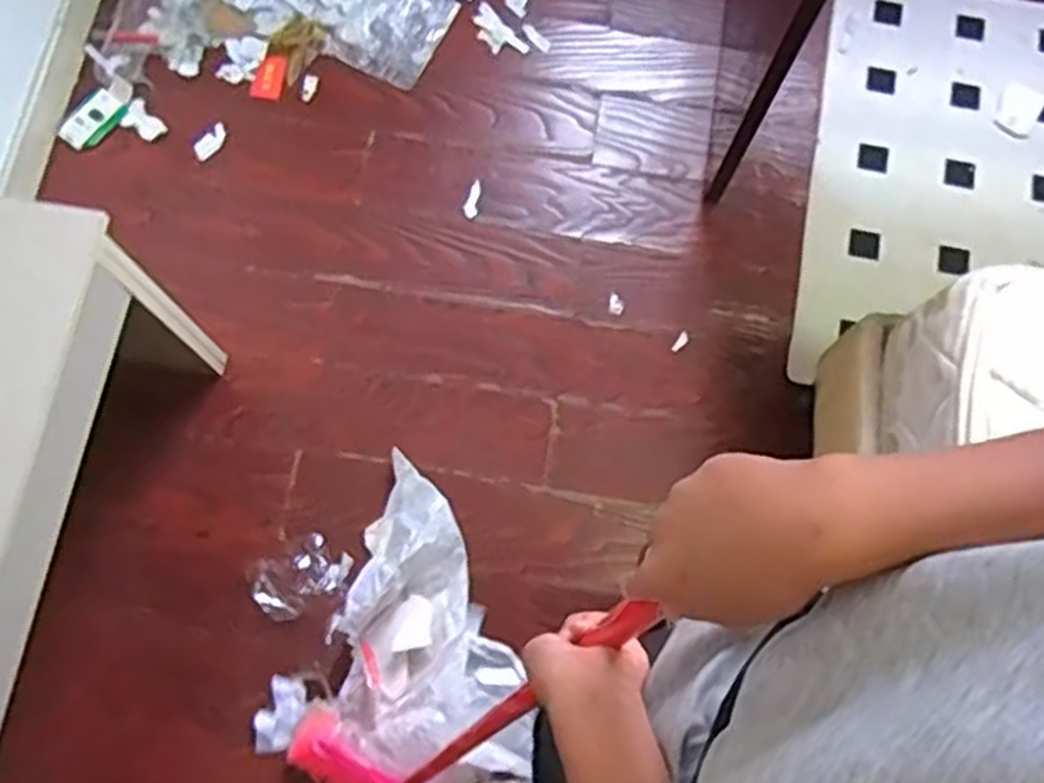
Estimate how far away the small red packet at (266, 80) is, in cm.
154.5
